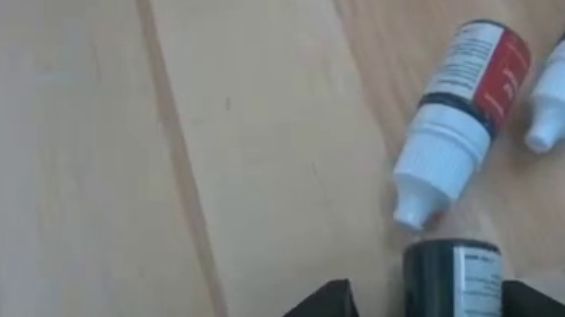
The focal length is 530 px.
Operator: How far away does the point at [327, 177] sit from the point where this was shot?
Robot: ~116mm
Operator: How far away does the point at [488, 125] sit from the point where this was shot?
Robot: ~101mm
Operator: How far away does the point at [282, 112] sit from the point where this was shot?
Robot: ~123mm
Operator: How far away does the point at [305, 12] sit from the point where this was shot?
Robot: ~132mm
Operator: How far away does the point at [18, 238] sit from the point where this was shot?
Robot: ~117mm
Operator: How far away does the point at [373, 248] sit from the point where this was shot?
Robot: ~109mm
